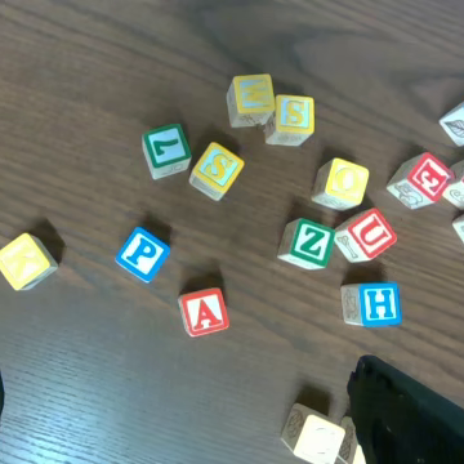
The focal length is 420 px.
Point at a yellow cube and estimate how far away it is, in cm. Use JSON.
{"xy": [217, 169], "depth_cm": 31.4}
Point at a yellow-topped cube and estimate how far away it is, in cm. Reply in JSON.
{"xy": [289, 128], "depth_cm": 32.3}
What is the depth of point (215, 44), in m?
0.361
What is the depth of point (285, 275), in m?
0.337
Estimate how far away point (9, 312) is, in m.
0.320
